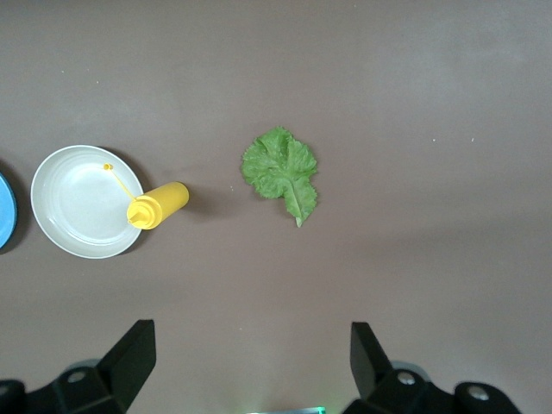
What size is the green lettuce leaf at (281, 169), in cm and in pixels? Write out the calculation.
Physical span ≈ 14.0 cm
Edges: (252, 144), (315, 197)
Span in pixels = √((315 - 252)² + (197 - 144)²) = 82 px
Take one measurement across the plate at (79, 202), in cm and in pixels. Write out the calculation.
Physical span ≈ 20.0 cm
Edges: (82, 257), (89, 145)
Span in pixels = √((89 - 82)² + (257 - 145)²) = 112 px
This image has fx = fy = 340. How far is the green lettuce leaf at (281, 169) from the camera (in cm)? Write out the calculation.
Depth = focal length × physical span / span in pixels = 340 × 14.0 / 82 = 58.0 cm
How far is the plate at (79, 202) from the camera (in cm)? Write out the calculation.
Depth = focal length × physical span / span in pixels = 340 × 20.0 / 112 = 60.7 cm
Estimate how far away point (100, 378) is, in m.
0.110
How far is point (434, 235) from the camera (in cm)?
59.5
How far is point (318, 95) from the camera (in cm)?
54.9
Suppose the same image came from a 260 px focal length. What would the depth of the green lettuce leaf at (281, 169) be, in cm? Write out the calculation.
Depth = focal length × physical span / span in pixels = 260 × 14.0 / 82 = 44.4 cm
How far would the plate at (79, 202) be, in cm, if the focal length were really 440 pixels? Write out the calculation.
Depth = focal length × physical span / span in pixels = 440 × 20.0 / 112 = 78.6 cm
